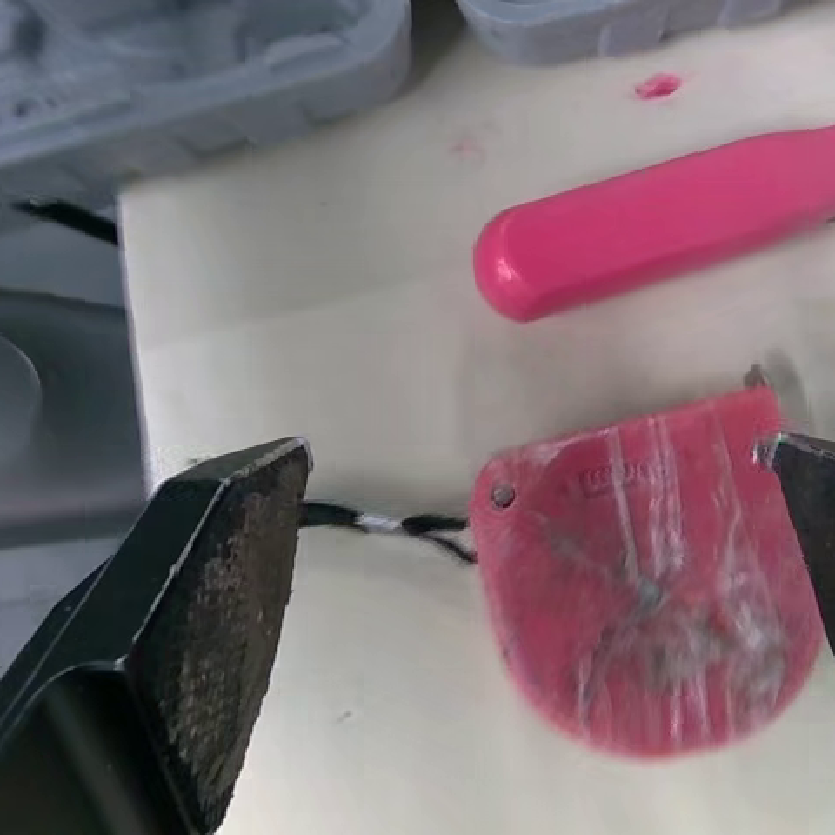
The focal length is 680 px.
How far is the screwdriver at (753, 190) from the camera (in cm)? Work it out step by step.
True size ~ 2.0 cm
Edge pixels: (739, 141), (770, 243)
Size in pixels = sqrt((770 - 739)**2 + (243 - 141)**2) = 107 px
Depth = focal length * true size / size in pixels = 680 * 2.0 / 107 = 12.7 cm
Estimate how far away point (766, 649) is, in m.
0.112
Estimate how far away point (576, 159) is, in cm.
14.5
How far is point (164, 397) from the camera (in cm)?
14.4
